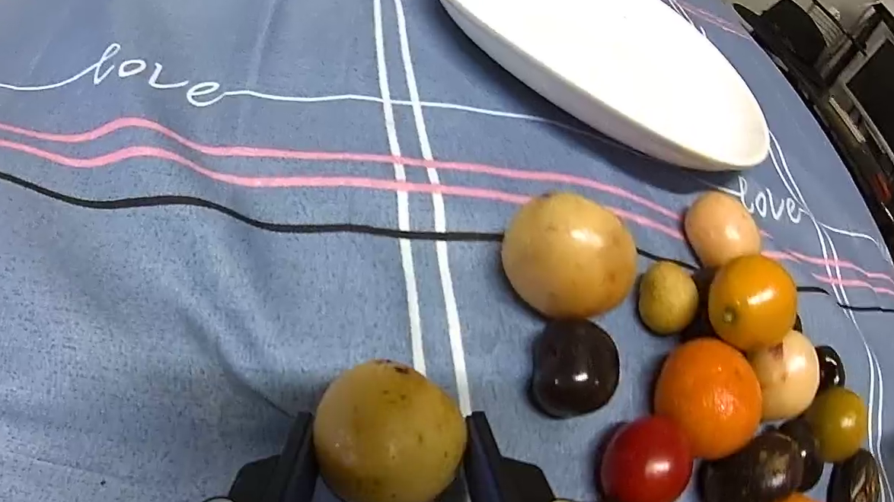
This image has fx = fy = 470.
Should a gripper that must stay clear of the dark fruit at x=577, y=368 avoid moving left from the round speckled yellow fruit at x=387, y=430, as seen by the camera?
No
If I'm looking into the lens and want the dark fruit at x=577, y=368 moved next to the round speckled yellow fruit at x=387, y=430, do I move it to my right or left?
Right
